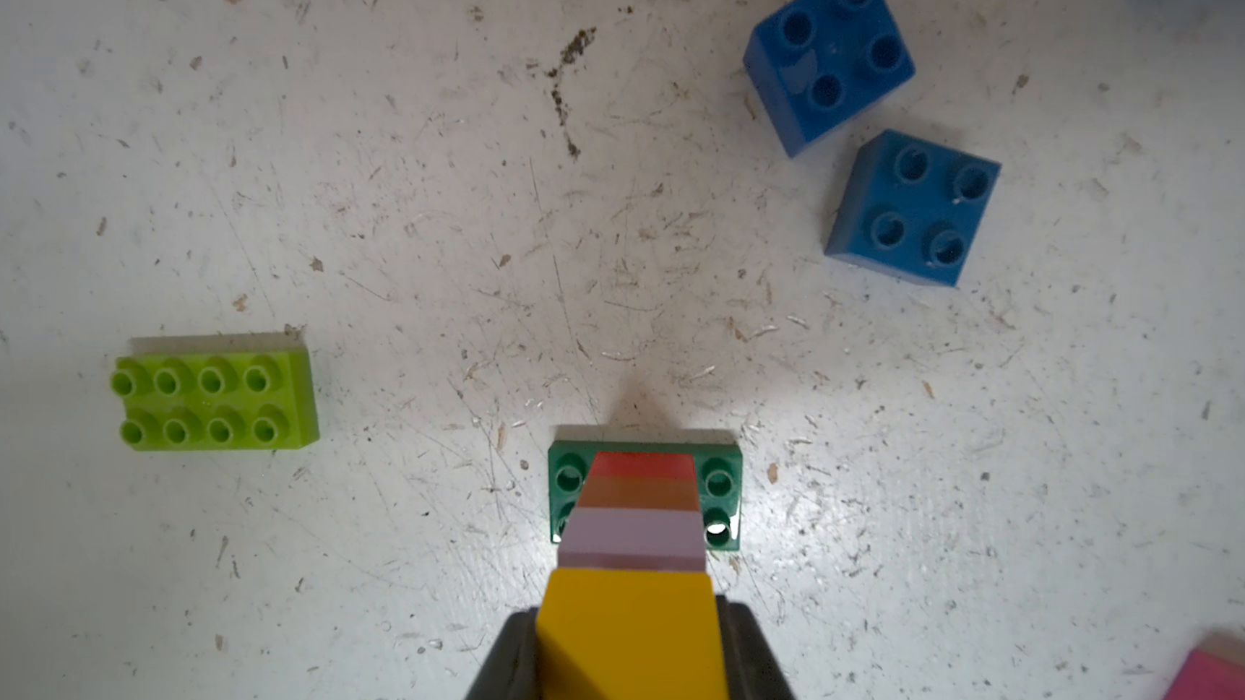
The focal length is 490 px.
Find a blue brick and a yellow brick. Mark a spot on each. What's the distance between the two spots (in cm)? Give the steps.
Blue brick: pixel (825, 60), depth ≈ 13.2 cm
Yellow brick: pixel (633, 677), depth ≈ 7.1 cm
Gap in the image plane ≈ 13.1 cm
Depth gap = 13.2 - 7.1 = 6.1 cm
Total distance = √(gap in the image plane² + depth gap²) = √(13.1² + 6.1²) = 14.5 cm
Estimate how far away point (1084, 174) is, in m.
0.150
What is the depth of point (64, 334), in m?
0.180
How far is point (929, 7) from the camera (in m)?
0.147
